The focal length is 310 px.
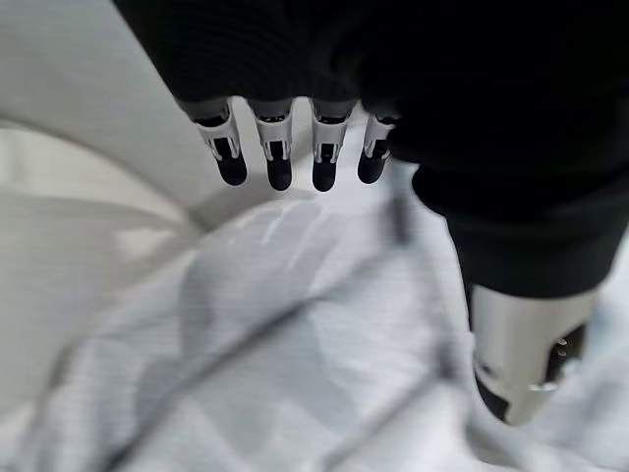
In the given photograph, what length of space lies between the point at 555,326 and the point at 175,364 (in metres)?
0.172

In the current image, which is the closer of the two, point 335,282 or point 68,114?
point 335,282

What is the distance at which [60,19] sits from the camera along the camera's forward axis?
0.701 ft

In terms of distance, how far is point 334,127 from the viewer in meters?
0.145

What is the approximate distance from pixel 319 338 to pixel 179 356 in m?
0.078

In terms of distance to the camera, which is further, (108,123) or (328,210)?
(108,123)

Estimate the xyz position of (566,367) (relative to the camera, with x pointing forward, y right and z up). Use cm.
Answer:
(6.8, 5.5, -2.5)

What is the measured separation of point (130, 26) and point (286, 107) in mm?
76

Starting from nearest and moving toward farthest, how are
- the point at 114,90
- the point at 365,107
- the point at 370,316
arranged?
the point at 365,107, the point at 370,316, the point at 114,90

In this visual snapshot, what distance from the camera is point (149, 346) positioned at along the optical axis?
169 mm

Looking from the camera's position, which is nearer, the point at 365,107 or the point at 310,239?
the point at 365,107

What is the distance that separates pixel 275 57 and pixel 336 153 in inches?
3.81

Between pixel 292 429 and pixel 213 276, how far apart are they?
0.311 feet

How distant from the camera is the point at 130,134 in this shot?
0.990ft

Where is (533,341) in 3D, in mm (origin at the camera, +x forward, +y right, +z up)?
(66, 45, -19)

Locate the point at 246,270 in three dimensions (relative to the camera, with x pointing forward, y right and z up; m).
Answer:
(0.185, -0.045, -0.010)

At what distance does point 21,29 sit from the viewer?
0.207m

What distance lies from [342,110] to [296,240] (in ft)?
0.259

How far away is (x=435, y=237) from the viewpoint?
6.91 inches

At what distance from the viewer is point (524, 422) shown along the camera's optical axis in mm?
86

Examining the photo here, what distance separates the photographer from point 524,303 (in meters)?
0.060

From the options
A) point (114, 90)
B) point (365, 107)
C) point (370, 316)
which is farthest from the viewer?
point (114, 90)

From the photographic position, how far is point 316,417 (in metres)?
0.162
